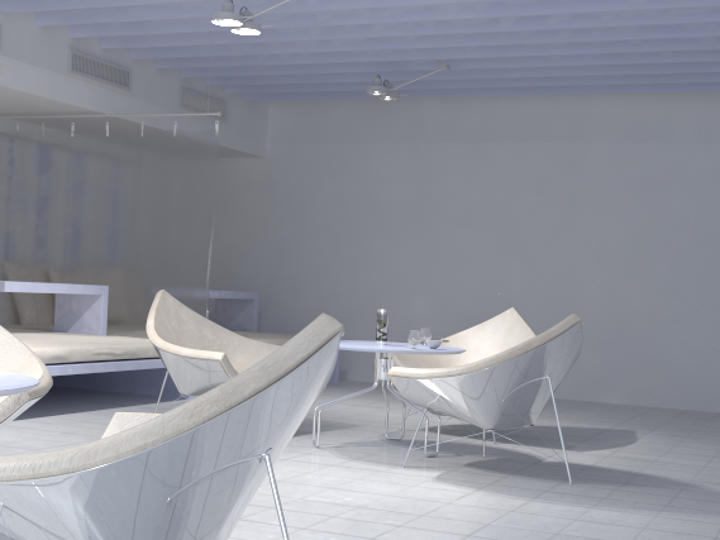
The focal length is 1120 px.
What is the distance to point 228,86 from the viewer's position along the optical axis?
979 cm

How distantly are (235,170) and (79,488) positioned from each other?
882 cm

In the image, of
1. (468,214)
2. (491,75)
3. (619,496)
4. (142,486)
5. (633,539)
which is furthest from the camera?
(468,214)

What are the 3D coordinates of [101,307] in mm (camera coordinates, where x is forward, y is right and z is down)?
(7945, -1824, 270)

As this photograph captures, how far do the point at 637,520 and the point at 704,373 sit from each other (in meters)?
4.98

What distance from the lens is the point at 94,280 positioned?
8121 millimetres

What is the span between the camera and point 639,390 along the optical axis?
29.7 ft

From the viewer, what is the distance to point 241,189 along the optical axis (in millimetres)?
10617

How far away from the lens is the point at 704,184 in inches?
351

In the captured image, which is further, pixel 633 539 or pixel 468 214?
pixel 468 214

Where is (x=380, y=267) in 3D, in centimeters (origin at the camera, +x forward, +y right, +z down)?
(1001, 18, -2)

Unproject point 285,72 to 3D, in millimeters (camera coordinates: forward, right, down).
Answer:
(8772, -576, -1523)

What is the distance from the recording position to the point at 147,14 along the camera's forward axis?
7196 millimetres

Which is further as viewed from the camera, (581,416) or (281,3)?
(581,416)

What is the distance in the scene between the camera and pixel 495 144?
9.63 metres

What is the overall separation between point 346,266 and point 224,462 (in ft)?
26.4

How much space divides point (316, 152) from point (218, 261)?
142 cm

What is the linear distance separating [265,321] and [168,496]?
8.42m

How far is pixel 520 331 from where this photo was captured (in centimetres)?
676

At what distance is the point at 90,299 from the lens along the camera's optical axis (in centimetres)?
799

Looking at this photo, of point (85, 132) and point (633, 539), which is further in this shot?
point (85, 132)

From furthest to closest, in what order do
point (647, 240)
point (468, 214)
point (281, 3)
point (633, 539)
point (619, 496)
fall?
point (468, 214), point (647, 240), point (281, 3), point (619, 496), point (633, 539)

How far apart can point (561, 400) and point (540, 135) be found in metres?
2.22
